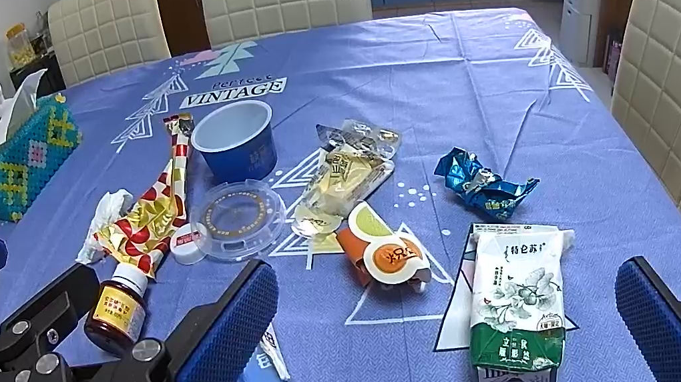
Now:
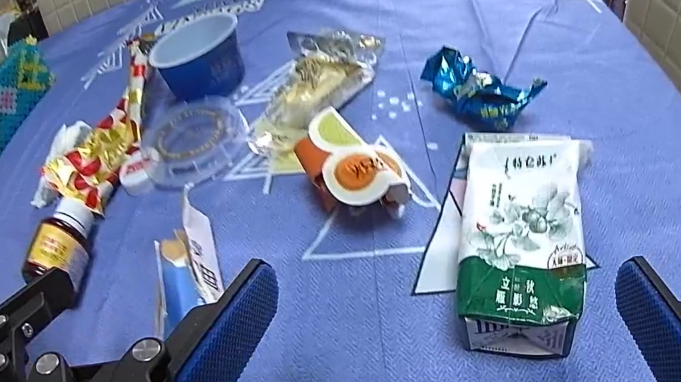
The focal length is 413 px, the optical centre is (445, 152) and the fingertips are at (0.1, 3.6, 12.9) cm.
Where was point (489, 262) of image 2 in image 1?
[493, 327]
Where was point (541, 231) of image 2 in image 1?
[532, 303]
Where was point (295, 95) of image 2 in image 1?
[328, 185]
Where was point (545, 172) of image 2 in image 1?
[535, 257]
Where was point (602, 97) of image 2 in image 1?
[587, 186]
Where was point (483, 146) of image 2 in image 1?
[487, 235]
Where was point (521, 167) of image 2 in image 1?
[517, 253]
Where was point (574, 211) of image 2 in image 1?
[557, 288]
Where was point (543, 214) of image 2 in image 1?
[534, 290]
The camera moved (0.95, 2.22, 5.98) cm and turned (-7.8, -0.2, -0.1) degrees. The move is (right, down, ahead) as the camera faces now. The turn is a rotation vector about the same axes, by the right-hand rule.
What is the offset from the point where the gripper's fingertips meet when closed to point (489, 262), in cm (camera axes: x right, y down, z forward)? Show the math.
Same point in image 1: (493, 327)
Lens distortion: small
Corrected for the turn = (493, 327) rotated by (7.8, 0.2, 0.1) degrees = (492, 264)
Shift in x = 492 − 489 = 3 px, too small to triangulate
Depth ≈ 15.8 cm
Right of the camera = (x − centre x) × depth / focal length = (489 − 445) × 15.8 / 413 = 1.7 cm
Down from the camera = (y − centre y) × depth / focal length = (262 − 152) × 15.8 / 413 = 4.2 cm
Offset = (right, down, depth) − fingertips = (1.7, 4.2, 15.8) − (0.1, 3.6, 12.9) = (1.6, 0.6, 2.9) cm
Would closing now pinch that exact spot? no
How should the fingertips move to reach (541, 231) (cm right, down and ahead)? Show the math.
Same point in image 1: (532, 303)
Lens distortion: too large to triangulate
Depth ≈ 17.1 cm
Right of the camera ≈ 4.1 cm
Down from the camera ≈ 3.4 cm
Offset = (right, down, depth) − fingertips = (4.1, 3.4, 17.1) − (0.1, 3.6, 12.9) = (4.0, -0.2, 4.2) cm
Would closing now pinch that exact spot? no
